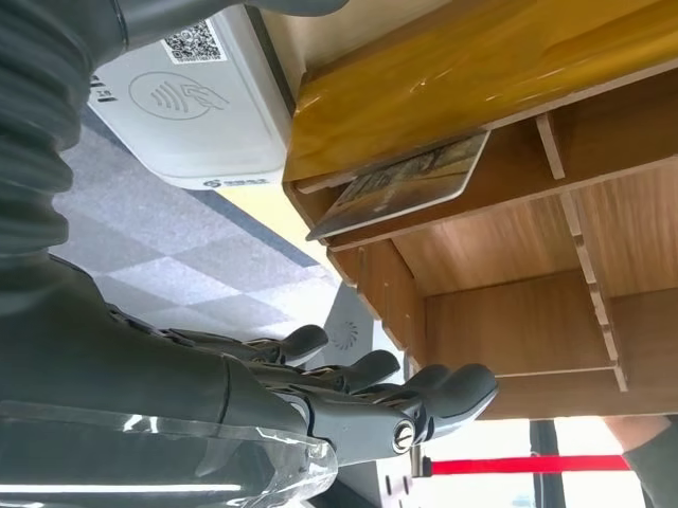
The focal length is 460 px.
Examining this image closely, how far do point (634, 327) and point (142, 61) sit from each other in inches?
10.43

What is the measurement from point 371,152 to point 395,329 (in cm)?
10.3

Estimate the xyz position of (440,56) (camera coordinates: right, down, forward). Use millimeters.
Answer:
(39, -75, 172)

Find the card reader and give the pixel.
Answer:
(196, 102)

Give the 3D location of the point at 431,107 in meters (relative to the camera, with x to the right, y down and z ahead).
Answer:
(0.034, -0.053, 0.163)

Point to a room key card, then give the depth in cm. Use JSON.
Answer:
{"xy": [405, 182], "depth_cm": 14.8}

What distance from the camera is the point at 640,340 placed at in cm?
22.3

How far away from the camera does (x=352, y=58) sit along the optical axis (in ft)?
0.680

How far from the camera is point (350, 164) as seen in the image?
17.7cm

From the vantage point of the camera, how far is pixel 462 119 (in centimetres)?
15.3

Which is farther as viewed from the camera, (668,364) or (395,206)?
(668,364)

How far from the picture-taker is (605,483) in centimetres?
270.0

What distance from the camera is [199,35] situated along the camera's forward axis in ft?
0.594

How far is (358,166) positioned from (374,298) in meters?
0.076

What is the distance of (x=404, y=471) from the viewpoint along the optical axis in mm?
1295

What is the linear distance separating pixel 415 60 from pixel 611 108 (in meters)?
0.075

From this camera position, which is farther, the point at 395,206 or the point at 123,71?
the point at 123,71

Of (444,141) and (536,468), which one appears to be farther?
(536,468)

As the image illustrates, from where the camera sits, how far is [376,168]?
172mm
